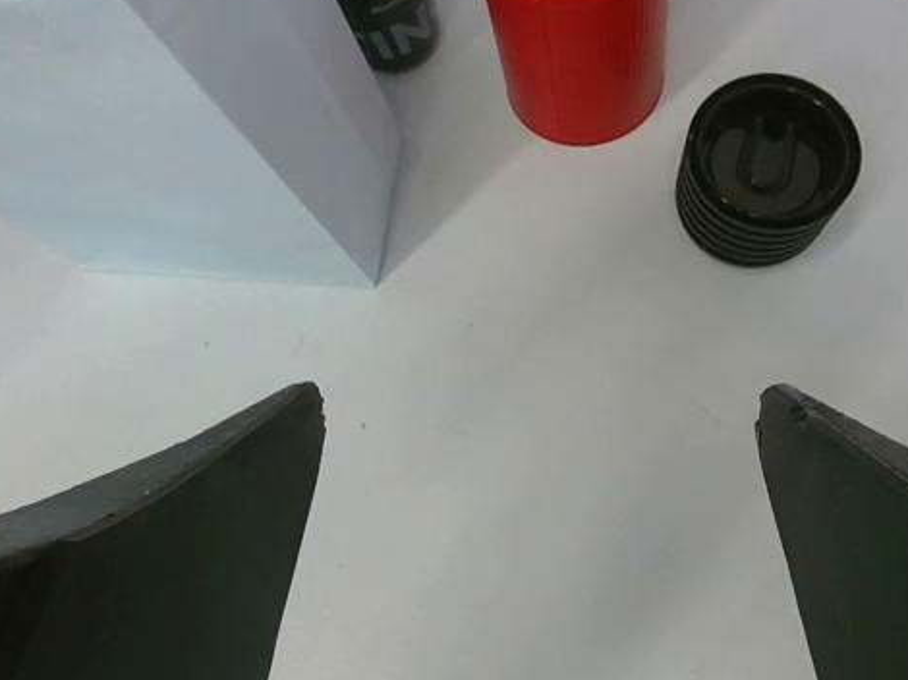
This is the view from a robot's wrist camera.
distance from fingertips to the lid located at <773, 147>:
31cm
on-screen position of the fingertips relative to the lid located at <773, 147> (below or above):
below
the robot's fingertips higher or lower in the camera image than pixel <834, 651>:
higher
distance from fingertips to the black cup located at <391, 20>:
39cm
